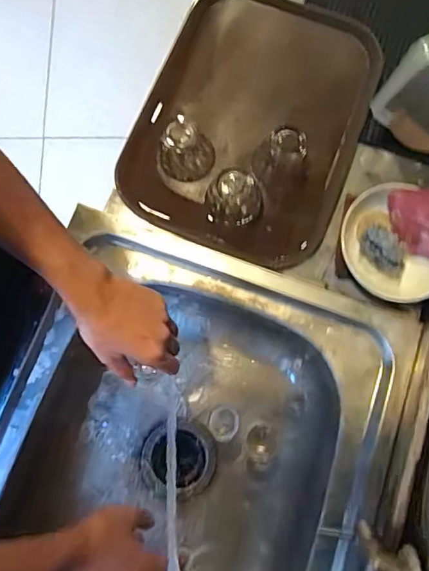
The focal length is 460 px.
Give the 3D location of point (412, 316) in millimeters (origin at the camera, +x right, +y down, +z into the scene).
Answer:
(267, 38, 621)

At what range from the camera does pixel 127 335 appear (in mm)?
478

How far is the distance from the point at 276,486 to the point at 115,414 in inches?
10.32

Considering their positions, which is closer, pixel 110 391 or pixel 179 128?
pixel 179 128

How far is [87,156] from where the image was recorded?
148.4 centimetres

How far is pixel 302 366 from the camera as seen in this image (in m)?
0.71

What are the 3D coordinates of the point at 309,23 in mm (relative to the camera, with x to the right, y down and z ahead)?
(150, -412, 664)

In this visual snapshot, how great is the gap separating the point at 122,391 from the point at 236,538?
0.27 m

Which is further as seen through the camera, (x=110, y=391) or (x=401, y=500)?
(x=110, y=391)

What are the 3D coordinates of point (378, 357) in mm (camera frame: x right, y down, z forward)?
(217, 90, 616)

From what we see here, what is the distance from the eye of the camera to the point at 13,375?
0.60m

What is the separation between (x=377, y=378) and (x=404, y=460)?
99 millimetres

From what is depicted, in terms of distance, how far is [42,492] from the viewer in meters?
0.73

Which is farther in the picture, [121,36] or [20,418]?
[121,36]

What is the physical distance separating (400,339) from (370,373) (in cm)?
5.9

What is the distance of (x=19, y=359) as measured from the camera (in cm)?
60.5

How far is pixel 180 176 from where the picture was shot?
24.84 inches

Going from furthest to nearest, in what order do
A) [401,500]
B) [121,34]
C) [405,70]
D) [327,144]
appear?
[121,34], [327,144], [401,500], [405,70]

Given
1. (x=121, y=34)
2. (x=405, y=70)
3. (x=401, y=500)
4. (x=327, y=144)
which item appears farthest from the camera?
(x=121, y=34)

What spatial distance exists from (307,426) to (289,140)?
42.2 centimetres

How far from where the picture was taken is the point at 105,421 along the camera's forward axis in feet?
2.38

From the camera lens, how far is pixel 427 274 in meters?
0.61

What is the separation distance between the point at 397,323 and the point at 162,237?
334 mm
